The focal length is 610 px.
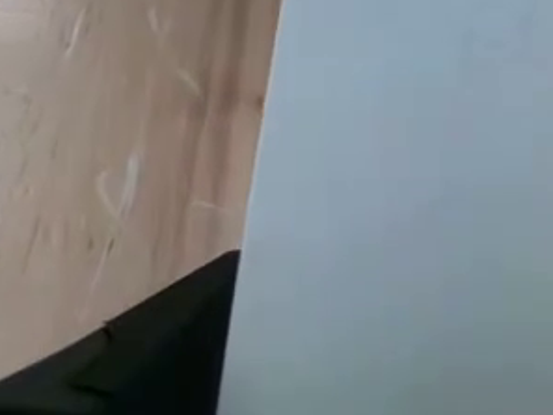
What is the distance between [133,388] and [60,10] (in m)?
0.121

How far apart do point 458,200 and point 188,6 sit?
0.317 feet

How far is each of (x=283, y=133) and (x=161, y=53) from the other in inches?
2.79

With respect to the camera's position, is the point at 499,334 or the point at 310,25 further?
the point at 310,25

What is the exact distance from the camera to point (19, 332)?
0.132 metres

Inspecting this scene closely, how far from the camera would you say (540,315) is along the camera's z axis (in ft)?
0.228

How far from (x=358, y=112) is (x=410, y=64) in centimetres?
1.0

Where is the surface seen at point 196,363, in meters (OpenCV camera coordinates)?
(-0.010, 0.020, 0.083)

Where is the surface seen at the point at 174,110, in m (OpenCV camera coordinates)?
(-0.022, -0.022, 0.140)

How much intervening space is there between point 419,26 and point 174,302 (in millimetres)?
52

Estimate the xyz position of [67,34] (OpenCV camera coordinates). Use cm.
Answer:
(-5.0, -4.2, 15.7)

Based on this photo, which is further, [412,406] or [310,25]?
[310,25]

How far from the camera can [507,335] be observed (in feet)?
0.230

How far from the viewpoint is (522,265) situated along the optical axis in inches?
2.84

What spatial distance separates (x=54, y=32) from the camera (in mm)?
158

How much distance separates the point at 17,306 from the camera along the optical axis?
135mm

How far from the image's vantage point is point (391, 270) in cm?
7.6

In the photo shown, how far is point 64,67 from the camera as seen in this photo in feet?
0.503

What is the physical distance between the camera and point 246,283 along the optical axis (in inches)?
3.17

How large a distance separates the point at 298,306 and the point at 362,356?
10 mm
